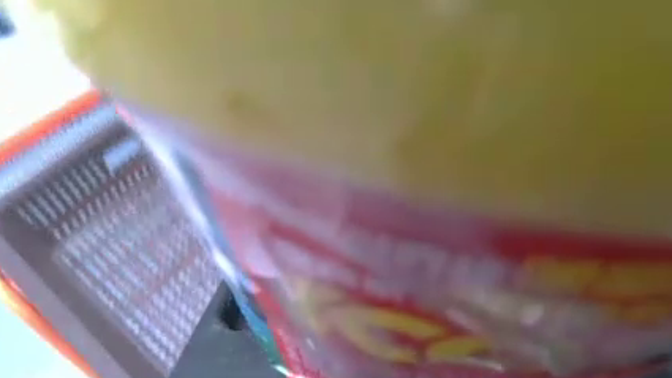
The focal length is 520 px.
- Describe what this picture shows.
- A blurry close-up of a package or container with a yellowish upper part and a red printed label fills most of the view, with a tilted grey slotted or grid-like surface edged in orange behind it on the left.
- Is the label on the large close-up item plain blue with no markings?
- No, the label is mostly red with yellow and whitish markings.
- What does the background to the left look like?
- It has a grey surface with rows of light slots or grid marks, edged in orange, with bright white areas beyond it.
- What is the true 3D distance from pixel x=78, y=114 to the point near x=84, y=228? (in inches)
- Approximately 4.9 in
